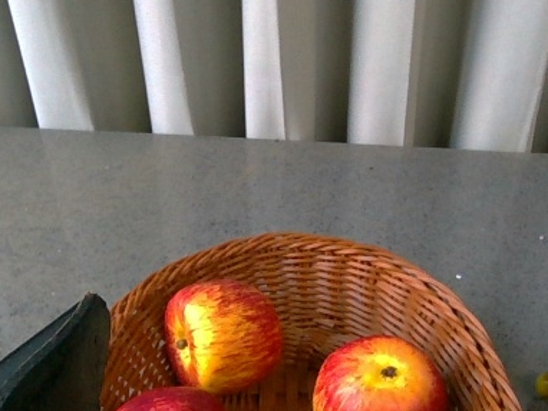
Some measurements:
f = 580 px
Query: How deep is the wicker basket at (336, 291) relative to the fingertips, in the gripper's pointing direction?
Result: 23.4 centimetres
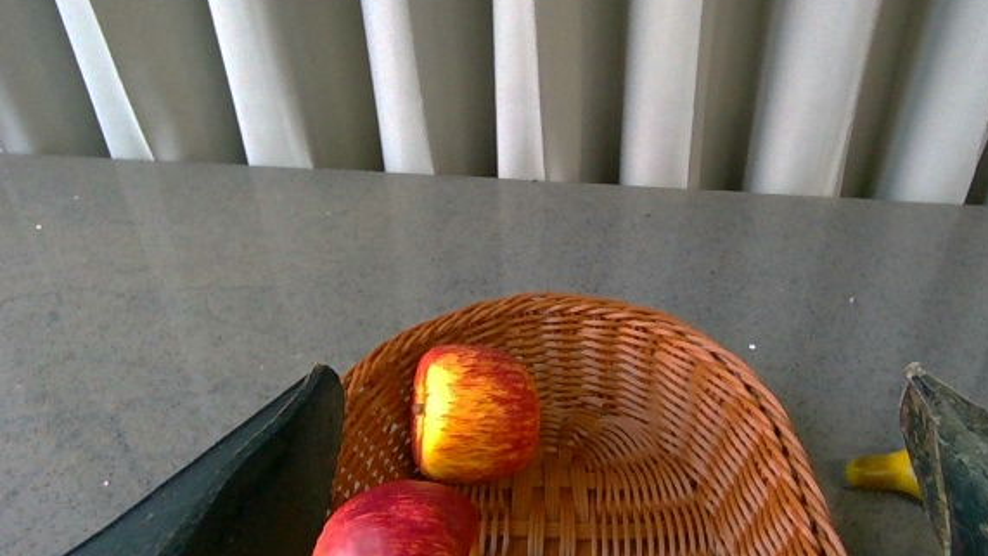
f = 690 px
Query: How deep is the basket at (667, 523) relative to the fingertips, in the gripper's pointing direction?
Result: 14.3 centimetres
